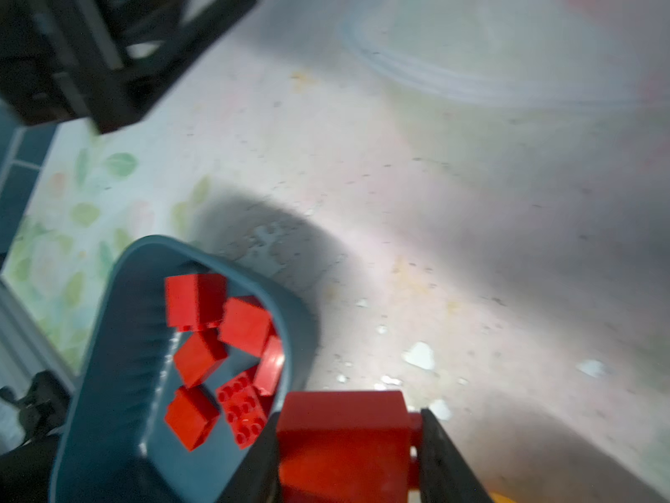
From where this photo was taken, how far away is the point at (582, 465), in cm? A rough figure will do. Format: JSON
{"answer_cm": 16}
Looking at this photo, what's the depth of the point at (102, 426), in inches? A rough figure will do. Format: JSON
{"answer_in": 10}
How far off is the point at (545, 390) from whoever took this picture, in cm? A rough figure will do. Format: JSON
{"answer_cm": 17}
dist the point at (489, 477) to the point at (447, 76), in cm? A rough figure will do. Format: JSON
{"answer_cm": 26}
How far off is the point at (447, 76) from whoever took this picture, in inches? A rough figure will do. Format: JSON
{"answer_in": 8}
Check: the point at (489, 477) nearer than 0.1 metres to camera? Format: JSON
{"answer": false}
